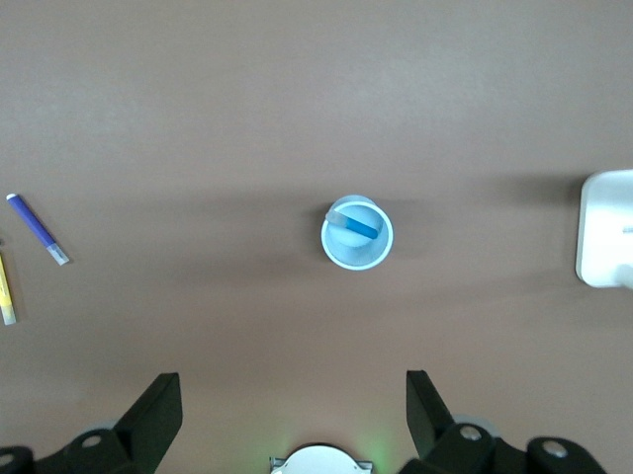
the surface at <54, 222> / the surface at <13, 319> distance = 20.3 cm
measured distance the surface at <154, 335> to the surface at <226, 366> = 13.5 cm
the surface at <264, 422> camera range = 68.4 cm
camera range to the surface at <54, 222> = 61.1 cm
nearest pick (the surface at <93, 73>, the surface at <241, 366>) = the surface at <93, 73>
the surface at <154, 335> depth (from camera) = 65.2 cm
camera depth of the surface at <13, 319> = 65.9 cm
point-to-point distance the surface at <264, 422>–the surface at <241, 366> = 11.8 cm
